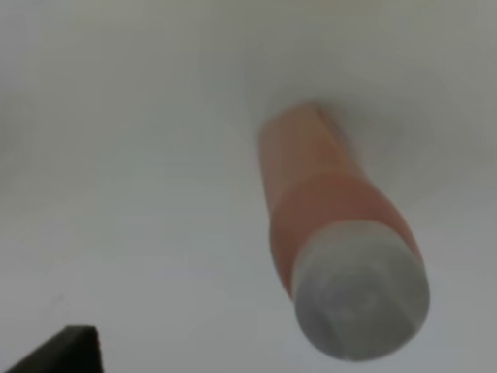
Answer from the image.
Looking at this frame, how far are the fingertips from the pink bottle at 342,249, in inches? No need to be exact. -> 1 inch
